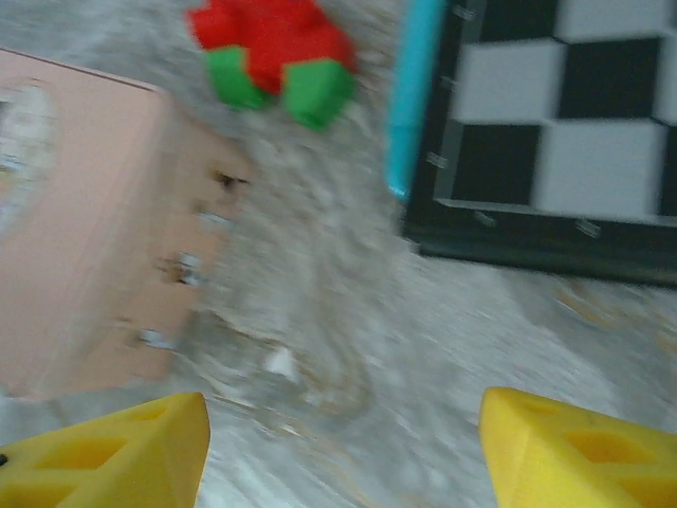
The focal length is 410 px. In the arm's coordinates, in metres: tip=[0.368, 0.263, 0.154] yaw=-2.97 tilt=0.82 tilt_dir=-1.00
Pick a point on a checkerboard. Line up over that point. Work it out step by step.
Checkerboard: at (592, 127)
Going straight down, the gripper lands at: (445, 392)
Gap right in the picture ≈ 0.078 m
Gap up in the picture ≈ 0.105 m
Picture right, in the arm's axes = (cos(yaw), sin(yaw)) = (cos(-2.97), sin(-2.97)) = (-0.985, -0.171)
Picture up, in the arm's axes = (-sin(yaw), cos(yaw)) = (0.171, -0.985)
Move = gap right × picture right + gap up × picture up = 0.078 × (-0.985, -0.171) + 0.105 × (0.171, -0.985) = (-0.059, -0.117) m
Goal = tip + move = (0.368, 0.263) + (-0.059, -0.117) = (0.309, 0.146) m
Length of the move = √((-0.059)² + (-0.117)²) = 0.131 m
Lined up before the move (within 0.02 m)? 0.131 ≥ 0.02, so no
